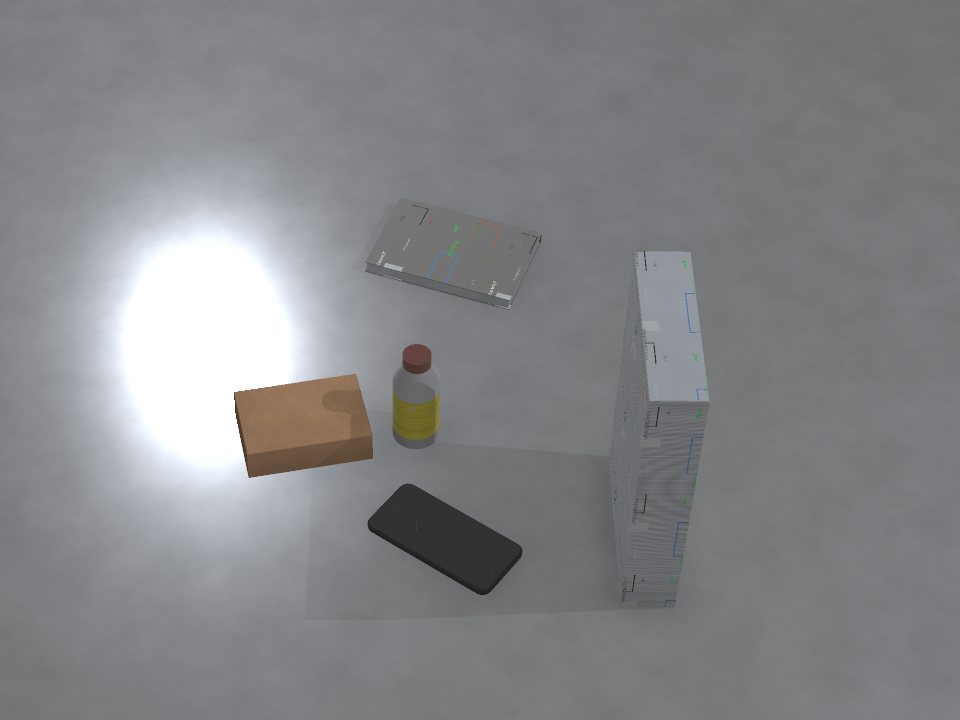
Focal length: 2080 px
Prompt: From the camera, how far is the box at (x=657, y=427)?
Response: around 6.1 ft

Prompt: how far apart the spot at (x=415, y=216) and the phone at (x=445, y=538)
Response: around 1.5 ft

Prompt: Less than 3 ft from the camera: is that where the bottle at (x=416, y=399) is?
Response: no

